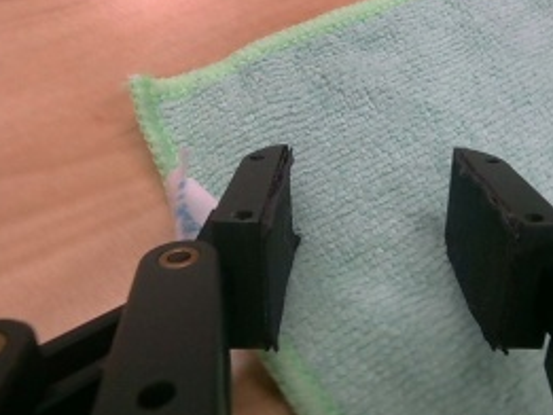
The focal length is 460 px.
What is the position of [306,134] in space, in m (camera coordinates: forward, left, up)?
(0.123, -0.008, 0.020)

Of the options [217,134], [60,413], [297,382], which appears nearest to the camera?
[60,413]

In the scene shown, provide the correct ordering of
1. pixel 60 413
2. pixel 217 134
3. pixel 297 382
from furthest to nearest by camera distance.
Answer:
pixel 217 134 → pixel 297 382 → pixel 60 413

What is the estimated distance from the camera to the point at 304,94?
128 mm

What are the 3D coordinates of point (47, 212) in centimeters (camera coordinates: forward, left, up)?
(11.6, 5.3, -0.1)

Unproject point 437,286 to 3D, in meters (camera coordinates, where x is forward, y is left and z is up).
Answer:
(0.094, -0.034, -0.017)

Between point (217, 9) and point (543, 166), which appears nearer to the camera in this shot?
point (543, 166)

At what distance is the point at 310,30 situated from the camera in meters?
0.137

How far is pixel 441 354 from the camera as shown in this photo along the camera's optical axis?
0.088 m

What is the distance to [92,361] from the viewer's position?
0.071m

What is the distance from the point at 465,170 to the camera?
86 mm

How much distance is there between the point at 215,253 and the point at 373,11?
0.104m

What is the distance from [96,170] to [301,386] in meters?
0.072

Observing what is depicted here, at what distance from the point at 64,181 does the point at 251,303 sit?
0.067 meters

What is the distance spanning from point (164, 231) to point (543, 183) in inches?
3.62

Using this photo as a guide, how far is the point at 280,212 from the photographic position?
0.085 meters

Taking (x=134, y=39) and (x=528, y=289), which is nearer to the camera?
(x=528, y=289)

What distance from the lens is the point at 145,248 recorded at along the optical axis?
11.2 cm

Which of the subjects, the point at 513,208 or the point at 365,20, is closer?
the point at 513,208

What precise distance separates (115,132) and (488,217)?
0.094 meters

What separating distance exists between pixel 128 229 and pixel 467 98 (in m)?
0.097

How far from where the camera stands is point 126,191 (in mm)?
118

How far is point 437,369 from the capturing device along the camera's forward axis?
0.287 feet
